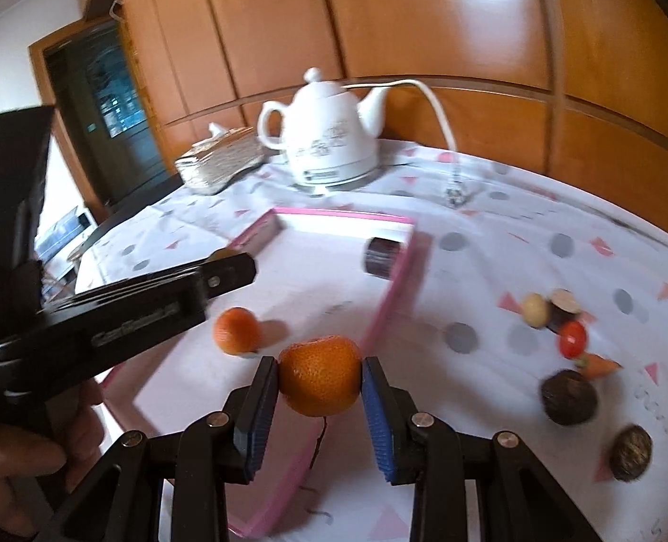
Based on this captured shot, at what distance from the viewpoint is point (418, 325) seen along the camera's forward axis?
21.9cm

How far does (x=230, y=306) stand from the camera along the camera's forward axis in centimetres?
27.2

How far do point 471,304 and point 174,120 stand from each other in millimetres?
1279

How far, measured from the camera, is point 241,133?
567 millimetres

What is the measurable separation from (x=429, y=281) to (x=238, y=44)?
2.418ft

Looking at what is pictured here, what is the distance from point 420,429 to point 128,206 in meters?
0.931

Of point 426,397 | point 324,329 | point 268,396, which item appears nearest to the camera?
point 268,396

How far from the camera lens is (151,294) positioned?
0.252 feet

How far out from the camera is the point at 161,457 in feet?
0.191

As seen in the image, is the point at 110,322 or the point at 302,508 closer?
the point at 110,322

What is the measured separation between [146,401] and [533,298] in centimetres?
33.5

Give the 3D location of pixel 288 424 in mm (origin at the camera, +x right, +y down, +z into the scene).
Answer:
(-29, 101, 172)

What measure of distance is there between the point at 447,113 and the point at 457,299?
0.339 metres

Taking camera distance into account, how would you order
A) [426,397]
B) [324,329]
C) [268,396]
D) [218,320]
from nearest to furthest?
[268,396] → [426,397] → [218,320] → [324,329]

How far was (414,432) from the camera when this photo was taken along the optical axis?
72 mm

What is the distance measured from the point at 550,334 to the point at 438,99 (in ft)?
1.274

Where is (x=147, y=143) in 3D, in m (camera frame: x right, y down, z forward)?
(-2.543, -1.810, 3.165)

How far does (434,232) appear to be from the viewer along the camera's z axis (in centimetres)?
30.4

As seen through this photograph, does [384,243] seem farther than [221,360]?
Yes

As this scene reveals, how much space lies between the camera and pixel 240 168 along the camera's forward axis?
59.0cm

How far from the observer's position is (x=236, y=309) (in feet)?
0.709

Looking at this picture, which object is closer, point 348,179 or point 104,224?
point 348,179

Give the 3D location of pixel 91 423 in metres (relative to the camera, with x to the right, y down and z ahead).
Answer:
(-0.103, 0.064, 0.079)
